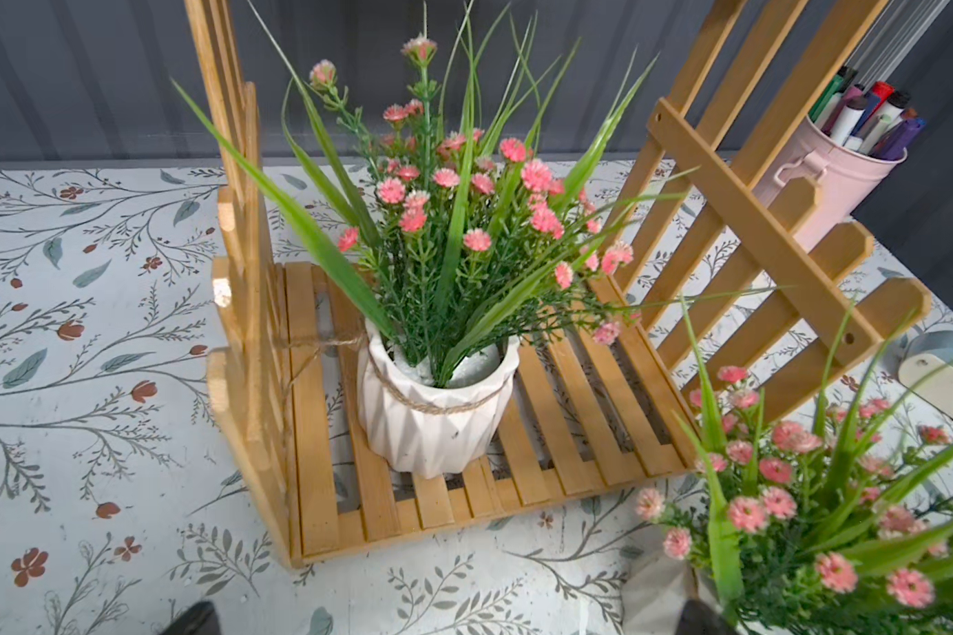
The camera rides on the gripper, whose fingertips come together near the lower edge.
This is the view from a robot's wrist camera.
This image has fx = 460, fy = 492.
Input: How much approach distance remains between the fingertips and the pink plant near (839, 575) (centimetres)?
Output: 4.4 cm
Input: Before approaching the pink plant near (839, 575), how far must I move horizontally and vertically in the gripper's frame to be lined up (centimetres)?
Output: right 13.1 cm, down 4.1 cm
